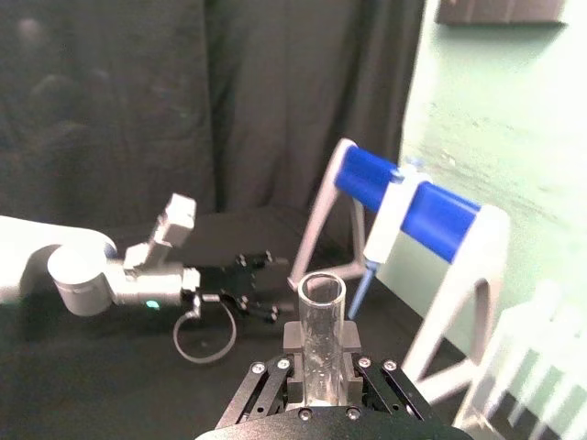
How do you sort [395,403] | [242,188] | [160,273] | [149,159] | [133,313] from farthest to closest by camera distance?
[242,188], [149,159], [133,313], [160,273], [395,403]

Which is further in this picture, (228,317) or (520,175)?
(520,175)

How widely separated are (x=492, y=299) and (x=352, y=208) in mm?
284

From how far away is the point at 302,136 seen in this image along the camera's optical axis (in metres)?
0.895

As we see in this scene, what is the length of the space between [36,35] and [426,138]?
831 millimetres

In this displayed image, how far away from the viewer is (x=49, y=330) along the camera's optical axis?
0.530 m

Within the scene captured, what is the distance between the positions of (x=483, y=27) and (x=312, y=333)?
0.824 metres

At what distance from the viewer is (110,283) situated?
43.6cm

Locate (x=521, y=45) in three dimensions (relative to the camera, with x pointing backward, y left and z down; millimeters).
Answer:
(-672, -429, -330)

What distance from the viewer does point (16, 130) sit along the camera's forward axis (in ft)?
2.185

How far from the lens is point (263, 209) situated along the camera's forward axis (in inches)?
37.24

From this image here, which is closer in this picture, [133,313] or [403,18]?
[133,313]

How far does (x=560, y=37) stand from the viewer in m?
0.616

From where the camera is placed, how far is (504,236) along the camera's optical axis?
0.374 m

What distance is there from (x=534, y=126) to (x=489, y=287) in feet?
1.421

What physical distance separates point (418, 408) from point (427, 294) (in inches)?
37.57

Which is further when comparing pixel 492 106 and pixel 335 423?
pixel 492 106

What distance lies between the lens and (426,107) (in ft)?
2.897

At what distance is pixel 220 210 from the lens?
91.8 centimetres

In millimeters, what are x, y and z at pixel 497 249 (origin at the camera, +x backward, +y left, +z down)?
(-379, -216, 31)

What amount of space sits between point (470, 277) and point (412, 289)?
703mm

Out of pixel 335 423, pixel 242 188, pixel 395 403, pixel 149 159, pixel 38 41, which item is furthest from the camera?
pixel 242 188

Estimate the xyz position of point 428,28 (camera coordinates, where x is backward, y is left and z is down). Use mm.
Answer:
(-835, -317, -448)
